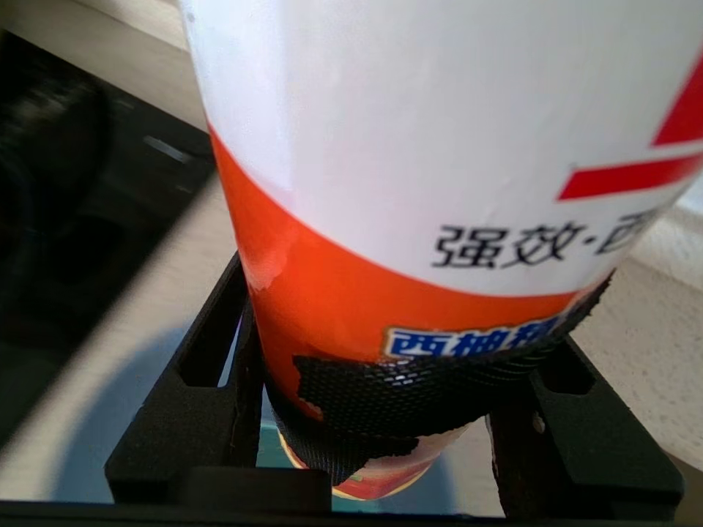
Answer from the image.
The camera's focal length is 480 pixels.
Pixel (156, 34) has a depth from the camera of 366 mm.
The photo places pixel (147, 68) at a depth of 356 mm.
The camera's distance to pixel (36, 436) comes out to 252 mm.
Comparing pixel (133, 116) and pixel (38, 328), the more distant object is pixel (133, 116).
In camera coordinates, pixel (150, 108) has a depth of 340 mm.
